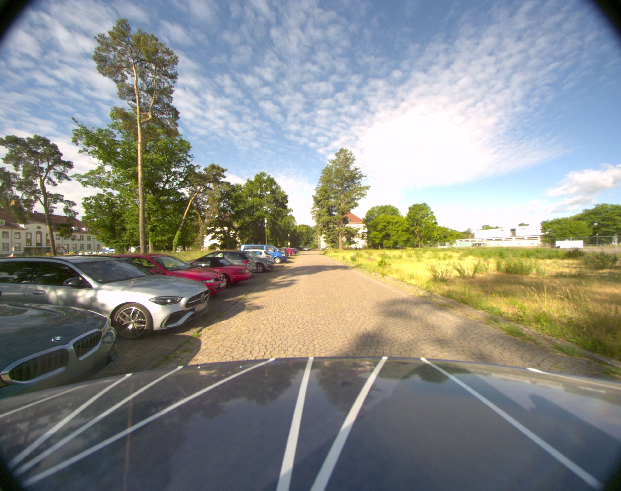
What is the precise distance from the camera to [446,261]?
19956mm

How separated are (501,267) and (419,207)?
44668 mm

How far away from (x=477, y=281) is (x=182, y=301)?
1073 cm

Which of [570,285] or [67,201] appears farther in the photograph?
[67,201]

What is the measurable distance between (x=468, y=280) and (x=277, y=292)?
8095mm

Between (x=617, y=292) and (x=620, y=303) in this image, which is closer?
(x=620, y=303)

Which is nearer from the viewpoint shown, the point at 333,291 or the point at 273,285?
the point at 333,291

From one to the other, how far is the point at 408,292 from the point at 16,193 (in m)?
60.7

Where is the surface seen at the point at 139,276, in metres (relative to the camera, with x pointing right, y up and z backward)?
(-4.16, -0.68, -5.25)

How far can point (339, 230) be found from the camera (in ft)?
196

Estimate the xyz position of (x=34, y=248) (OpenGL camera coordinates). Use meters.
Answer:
(-97.69, -0.07, -76.89)

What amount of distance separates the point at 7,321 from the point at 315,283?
8.46m

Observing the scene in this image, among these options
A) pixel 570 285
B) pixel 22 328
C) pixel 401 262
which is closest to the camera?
pixel 22 328

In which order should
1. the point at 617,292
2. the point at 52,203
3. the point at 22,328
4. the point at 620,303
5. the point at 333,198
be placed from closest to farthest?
the point at 22,328 < the point at 620,303 < the point at 617,292 < the point at 52,203 < the point at 333,198

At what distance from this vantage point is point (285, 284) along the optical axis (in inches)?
398

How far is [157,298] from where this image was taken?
4068mm

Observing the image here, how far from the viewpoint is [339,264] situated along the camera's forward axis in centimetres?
2005

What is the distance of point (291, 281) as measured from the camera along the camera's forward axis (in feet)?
35.3

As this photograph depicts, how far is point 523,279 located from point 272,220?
63.2m

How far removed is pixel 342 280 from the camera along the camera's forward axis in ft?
35.4

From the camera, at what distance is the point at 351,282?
9.96 m

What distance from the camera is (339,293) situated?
302 inches

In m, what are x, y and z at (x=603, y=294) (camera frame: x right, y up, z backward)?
(8.42, -1.34, -6.29)
